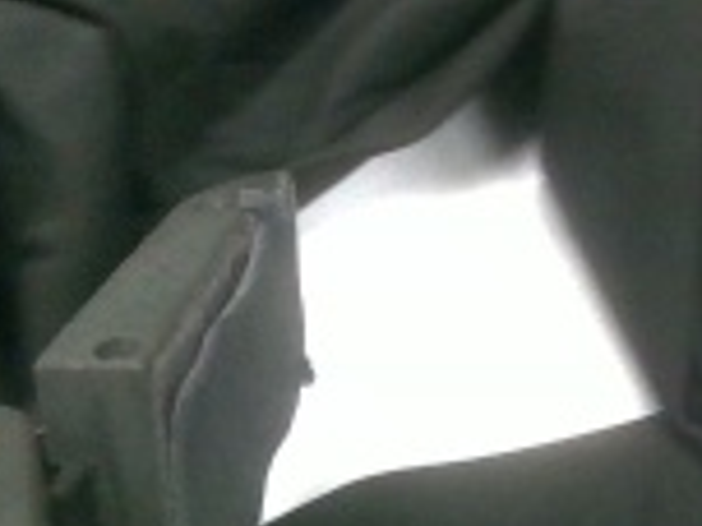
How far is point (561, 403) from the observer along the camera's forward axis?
145 millimetres

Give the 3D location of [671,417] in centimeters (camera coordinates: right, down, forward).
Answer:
(4.5, 2.2, 13.8)

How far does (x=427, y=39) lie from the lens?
16.8cm

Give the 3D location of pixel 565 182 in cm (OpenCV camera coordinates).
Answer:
(3.6, -1.3, 16.4)

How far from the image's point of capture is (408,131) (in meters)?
0.162

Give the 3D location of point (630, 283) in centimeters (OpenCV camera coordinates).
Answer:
(4.5, 0.3, 15.6)

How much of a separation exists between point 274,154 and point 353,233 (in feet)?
0.060

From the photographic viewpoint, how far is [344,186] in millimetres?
161

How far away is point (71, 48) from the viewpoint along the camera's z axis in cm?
13.6

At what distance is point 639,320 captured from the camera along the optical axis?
0.494 feet

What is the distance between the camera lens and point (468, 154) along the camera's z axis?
0.166 m

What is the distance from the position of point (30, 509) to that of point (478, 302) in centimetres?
9.7

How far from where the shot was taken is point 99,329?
7.6 centimetres

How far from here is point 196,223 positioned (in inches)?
3.63
